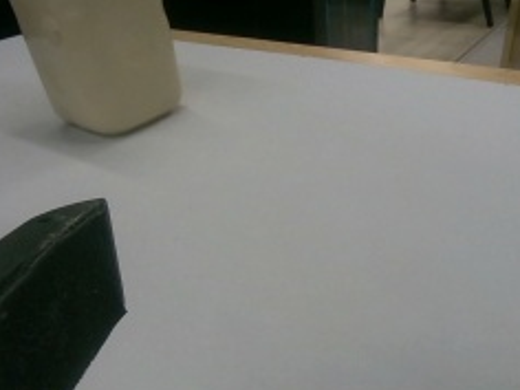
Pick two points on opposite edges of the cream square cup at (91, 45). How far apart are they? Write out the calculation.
Actual span ~ 9.5 cm
Edges: (34, 59), (169, 26)
Apparent span = sqrt((169 - 34)**2 + (59 - 26)**2) = 139 px
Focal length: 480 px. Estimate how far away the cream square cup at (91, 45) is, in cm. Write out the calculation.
Depth = focal length * actual span / apparent span = 480 * 9.5 / 139 = 32.8 cm
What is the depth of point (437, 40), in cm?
295.1
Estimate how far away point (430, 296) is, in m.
0.21
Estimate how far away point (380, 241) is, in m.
0.24
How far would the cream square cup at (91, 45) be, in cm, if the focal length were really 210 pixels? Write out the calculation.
Depth = focal length * actual span / apparent span = 210 * 9.5 / 139 = 14.4 cm
